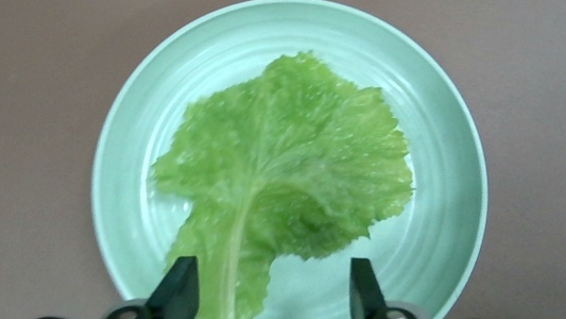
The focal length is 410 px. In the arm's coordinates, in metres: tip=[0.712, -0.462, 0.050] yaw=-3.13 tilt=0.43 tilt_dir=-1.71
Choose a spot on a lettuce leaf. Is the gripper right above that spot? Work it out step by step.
Lettuce leaf: at (287, 161)
Going straight down, the gripper lands at: (272, 290)
Gap right in the picture ≈ 0.008 m
Gap up in the picture ≈ 0.062 m
Picture right, in the arm's axes = (cos(yaw), sin(yaw)) = (cos(-3.13), sin(-3.13)) = (-1.000, -0.012)
Picture up, in the arm's axes = (-sin(yaw), cos(yaw)) = (0.012, -1.000)
Move = gap right × picture right + gap up × picture up = 0.008 × (-1.000, -0.012) + 0.062 × (0.012, -1.000) = (-0.007, -0.062) m
Goal = tip + move = (0.712, -0.462) + (-0.007, -0.062) = (0.705, -0.524) m
Distance to move = √((-0.007)² + (-0.062)²) = 0.062 m
Lined up (within 0.02 m)? 0.062 ≥ 0.02, so no
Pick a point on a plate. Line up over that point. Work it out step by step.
Plate: at (424, 249)
Going straight down, the gripper lands at: (272, 290)
Gap right in the picture ≈ 0.078 m
Gap up in the picture ≈ 0.018 m
Picture right, in the arm's axes = (cos(yaw), sin(yaw)) = (cos(-3.13), sin(-3.13)) = (-1.000, -0.012)
Picture up, in the arm's axes = (-sin(yaw), cos(yaw)) = (0.012, -1.000)
Move = gap right × picture right + gap up × picture up = 0.078 × (-1.000, -0.012) + 0.018 × (0.012, -1.000) = (-0.078, -0.019) m
Goal = tip + move = (0.712, -0.462) + (-0.078, -0.019) = (0.634, -0.481) m
Distance to move = √((-0.078)² + (-0.019)²) = 0.080 m
Lined up before moving (within 0.02 m)? 0.080 ≥ 0.02, so no
